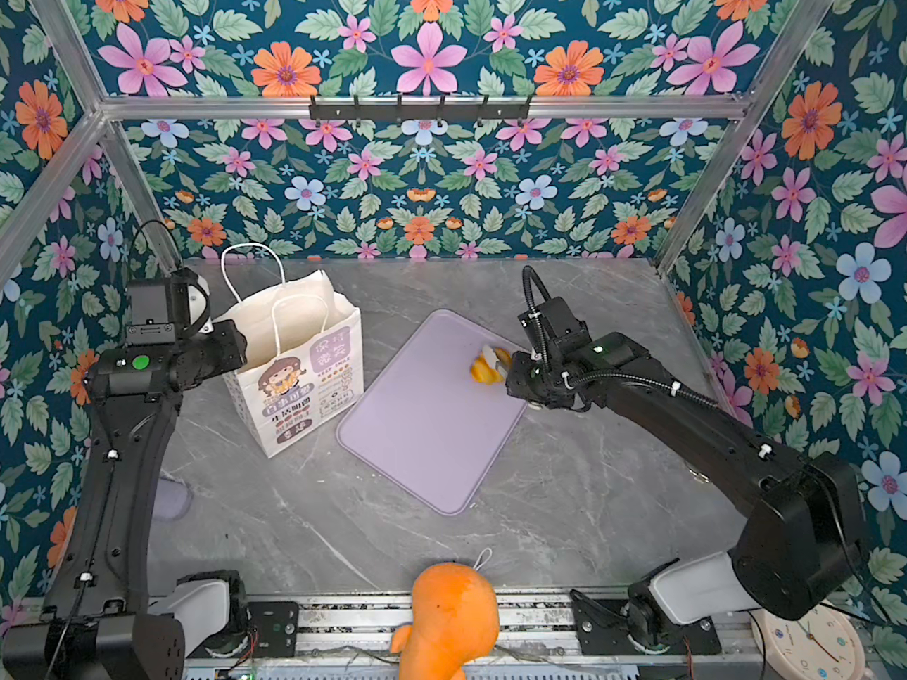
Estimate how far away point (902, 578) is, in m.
0.705
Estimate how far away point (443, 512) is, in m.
0.858
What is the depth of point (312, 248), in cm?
124.2
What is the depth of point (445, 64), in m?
0.899
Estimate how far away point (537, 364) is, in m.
0.742
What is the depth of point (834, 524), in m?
0.465
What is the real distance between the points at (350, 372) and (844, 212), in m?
0.805
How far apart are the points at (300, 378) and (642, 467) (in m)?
0.624
